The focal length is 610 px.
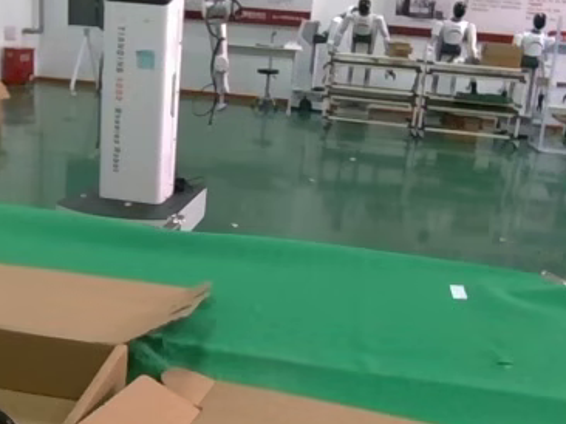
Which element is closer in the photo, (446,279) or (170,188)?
(446,279)

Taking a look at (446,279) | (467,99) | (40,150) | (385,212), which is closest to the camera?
(446,279)

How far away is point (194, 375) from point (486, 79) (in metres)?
5.993

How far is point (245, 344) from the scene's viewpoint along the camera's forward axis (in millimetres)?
552

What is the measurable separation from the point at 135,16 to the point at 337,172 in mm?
2329

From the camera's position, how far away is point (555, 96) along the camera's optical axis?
598.0 centimetres

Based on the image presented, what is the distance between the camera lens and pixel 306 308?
63.5cm

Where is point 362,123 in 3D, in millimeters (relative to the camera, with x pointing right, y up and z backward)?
(814, 917, -6299)

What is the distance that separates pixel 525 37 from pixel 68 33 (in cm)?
489.6

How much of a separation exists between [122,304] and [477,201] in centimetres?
371.5

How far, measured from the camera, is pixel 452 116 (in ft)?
19.840

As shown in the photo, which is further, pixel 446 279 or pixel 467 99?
pixel 467 99

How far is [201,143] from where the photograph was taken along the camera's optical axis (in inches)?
193.28

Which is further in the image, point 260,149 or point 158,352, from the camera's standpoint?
point 260,149

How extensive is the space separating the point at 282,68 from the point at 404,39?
52.46 inches

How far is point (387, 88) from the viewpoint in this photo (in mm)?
6055

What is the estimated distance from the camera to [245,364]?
520 millimetres

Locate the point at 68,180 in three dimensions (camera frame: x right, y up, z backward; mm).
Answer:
(-1361, 202, -3772)

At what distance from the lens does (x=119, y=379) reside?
420 mm

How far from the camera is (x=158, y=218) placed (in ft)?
7.957

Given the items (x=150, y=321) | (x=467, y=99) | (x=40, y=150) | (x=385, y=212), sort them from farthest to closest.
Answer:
1. (x=467, y=99)
2. (x=40, y=150)
3. (x=385, y=212)
4. (x=150, y=321)

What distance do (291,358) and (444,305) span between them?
0.215 m

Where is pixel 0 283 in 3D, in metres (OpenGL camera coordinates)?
(-0.296, -0.076, -0.618)
